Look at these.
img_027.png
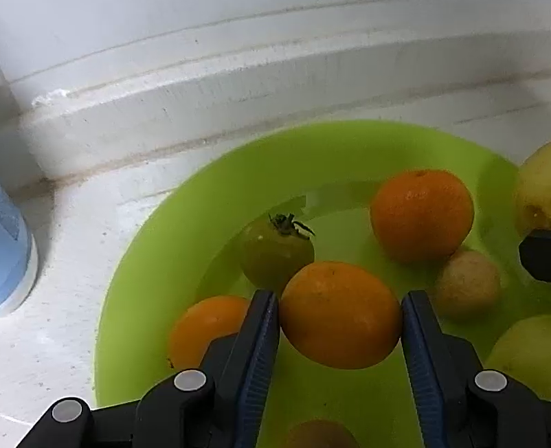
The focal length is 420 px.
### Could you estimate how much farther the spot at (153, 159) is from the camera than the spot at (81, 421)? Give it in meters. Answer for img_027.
0.158 m

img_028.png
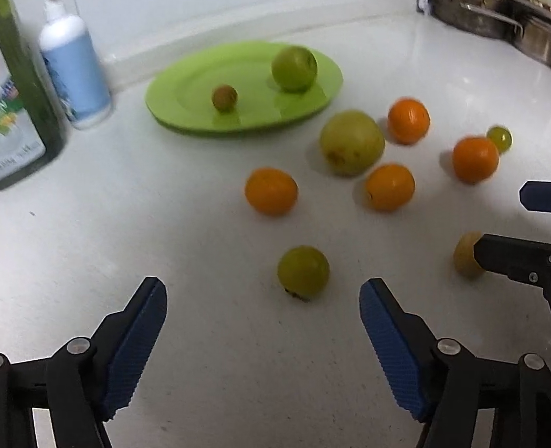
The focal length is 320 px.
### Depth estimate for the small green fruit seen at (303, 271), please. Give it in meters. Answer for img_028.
0.172 m

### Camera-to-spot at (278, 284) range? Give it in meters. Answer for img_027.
0.162 m

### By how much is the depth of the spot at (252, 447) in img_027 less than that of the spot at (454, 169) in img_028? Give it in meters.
0.160 m

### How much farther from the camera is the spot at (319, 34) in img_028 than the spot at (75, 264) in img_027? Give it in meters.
0.282 m

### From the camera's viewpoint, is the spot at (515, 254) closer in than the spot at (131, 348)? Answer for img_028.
no

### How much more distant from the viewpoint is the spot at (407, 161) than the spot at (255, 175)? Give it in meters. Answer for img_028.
0.044 m

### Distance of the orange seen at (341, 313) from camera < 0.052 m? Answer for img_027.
no

